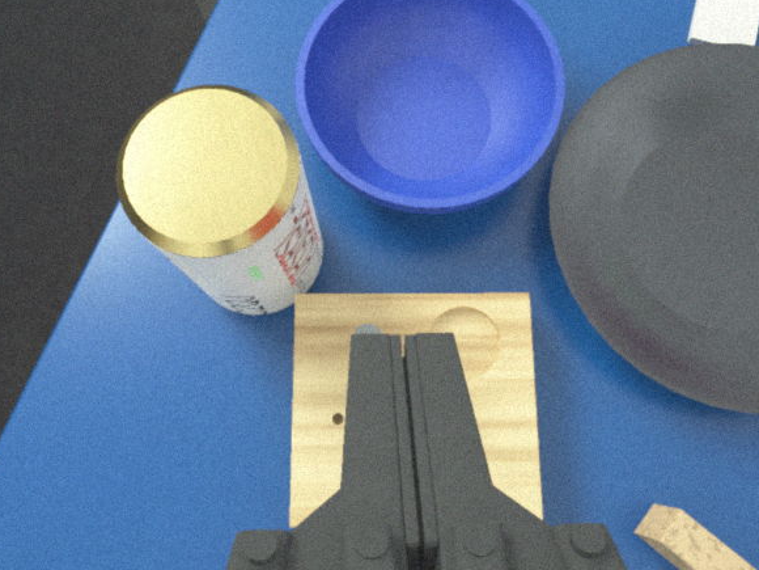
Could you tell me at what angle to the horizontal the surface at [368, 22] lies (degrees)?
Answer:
58
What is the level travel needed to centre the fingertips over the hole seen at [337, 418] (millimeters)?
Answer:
22
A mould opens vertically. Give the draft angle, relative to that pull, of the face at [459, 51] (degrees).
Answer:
55
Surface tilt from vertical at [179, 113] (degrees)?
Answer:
90
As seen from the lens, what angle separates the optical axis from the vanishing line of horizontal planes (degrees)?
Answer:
78
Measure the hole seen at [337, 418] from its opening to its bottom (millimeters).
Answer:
8
